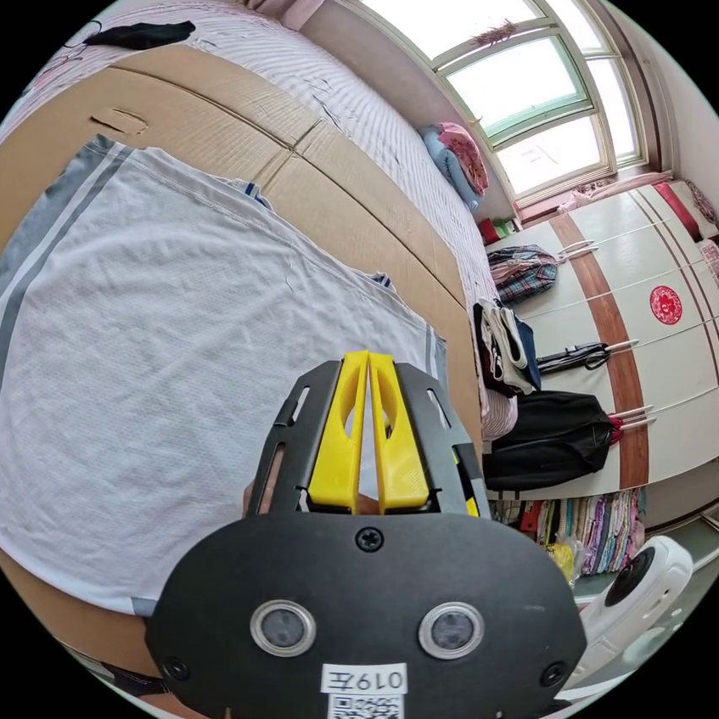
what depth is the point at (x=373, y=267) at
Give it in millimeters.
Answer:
Roughly 390 millimeters from the viewpoint.
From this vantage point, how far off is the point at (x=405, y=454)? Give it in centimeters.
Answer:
7.3 centimeters from the camera.
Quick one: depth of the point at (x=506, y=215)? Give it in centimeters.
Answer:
Estimated at 206.4 centimeters.
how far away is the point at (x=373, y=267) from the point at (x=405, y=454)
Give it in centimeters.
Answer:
~36.8 centimeters
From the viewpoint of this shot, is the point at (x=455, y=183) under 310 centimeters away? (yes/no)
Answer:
yes
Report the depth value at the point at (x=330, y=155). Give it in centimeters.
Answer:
Looks like 38.9 centimeters.
